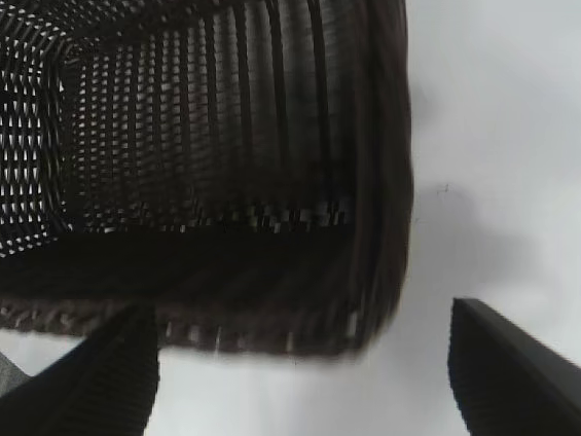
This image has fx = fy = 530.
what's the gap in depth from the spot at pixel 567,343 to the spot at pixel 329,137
7.2 centimetres
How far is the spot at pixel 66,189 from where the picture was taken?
42.9 centimetres
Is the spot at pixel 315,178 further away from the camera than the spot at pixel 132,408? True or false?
True
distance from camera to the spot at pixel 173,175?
38.3 centimetres
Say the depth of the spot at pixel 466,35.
31.1 centimetres
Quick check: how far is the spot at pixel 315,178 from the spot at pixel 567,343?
16.7 centimetres
